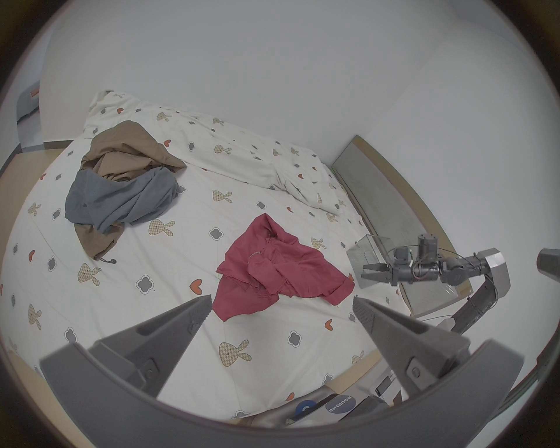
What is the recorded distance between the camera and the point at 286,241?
1.755ft

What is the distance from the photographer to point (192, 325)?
71 millimetres

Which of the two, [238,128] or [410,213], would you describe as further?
[238,128]

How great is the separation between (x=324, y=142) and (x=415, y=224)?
3.236 ft

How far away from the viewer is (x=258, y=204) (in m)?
0.656

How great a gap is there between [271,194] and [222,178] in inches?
9.63

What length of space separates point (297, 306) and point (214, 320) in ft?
0.845

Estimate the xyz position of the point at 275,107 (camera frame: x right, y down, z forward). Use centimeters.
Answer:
(-2.8, -82.0, 90.0)

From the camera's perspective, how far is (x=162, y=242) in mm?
374

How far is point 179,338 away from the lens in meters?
0.058

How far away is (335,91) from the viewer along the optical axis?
2.806ft

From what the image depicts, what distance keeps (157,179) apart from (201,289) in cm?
34.8

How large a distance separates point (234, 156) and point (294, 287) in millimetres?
625

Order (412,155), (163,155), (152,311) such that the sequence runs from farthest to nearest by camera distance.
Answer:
(412,155), (163,155), (152,311)

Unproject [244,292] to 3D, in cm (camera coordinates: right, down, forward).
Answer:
(-9.7, 18.7, 39.3)

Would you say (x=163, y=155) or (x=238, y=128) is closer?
(x=163, y=155)

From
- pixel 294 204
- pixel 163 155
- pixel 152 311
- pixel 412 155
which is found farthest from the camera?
pixel 412 155

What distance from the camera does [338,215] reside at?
0.926 m

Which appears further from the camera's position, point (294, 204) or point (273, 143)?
point (273, 143)

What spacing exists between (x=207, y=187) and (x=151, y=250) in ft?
1.079

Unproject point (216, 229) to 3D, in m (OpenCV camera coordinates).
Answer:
(-0.213, 0.017, 0.489)

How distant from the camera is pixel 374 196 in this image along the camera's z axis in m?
1.041

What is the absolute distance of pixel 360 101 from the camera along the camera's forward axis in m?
0.933
